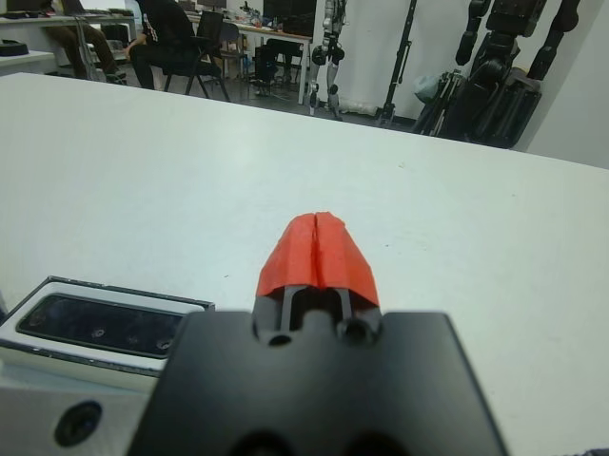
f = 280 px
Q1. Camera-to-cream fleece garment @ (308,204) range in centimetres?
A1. No cream fleece garment visible.

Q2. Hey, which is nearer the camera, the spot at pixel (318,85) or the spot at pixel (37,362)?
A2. The spot at pixel (37,362).

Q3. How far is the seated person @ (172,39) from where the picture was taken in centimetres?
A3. 199.7 cm.

